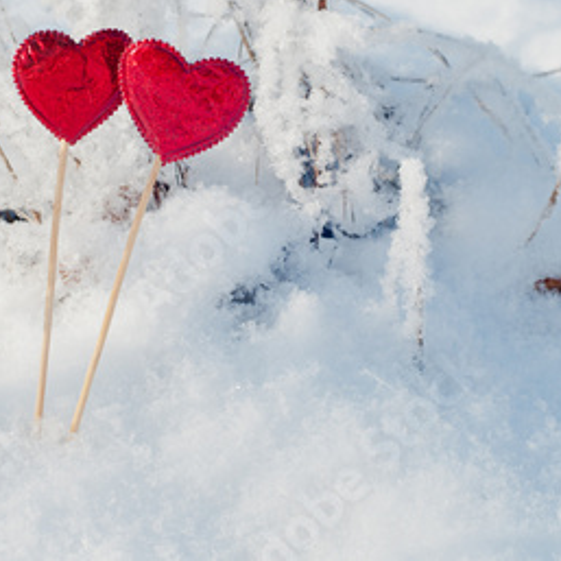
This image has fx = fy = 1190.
For the heart on stick at (182, 99), the width is 0.051 metres.
Seen from the camera, the heart on stick at (182, 99) lies at a depth of 0.471 metres.
